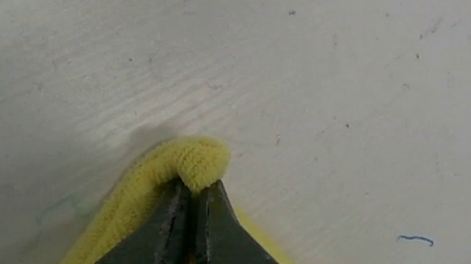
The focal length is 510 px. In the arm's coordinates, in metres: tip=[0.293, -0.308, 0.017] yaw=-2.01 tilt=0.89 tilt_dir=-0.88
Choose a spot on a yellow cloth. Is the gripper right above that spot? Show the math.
Yellow cloth: pixel (193, 158)
Spot straight below the gripper: (184, 180)
Gap right in the image: about -0.001 m
Gap up in the image: about 0.009 m
Image right, in the arm's axes = (cos(yaw), sin(yaw)) = (cos(-2.01), sin(-2.01)) = (-0.425, -0.905)
Image up, in the arm's axes = (-sin(yaw), cos(yaw)) = (0.905, -0.425)
Move = gap right * image right + gap up * image up = -0.001 * (-0.425, -0.905) + 0.009 * (0.905, -0.425) = (0.009, -0.003) m
New position = tip + move = (0.293, -0.308) + (0.009, -0.003) = (0.302, -0.311) m
Distance to move = sqrt(0.009^2 + (-0.003)^2) = 0.009 m
Lined up (within 0.02 m)? 0.009 < 0.02, so yes
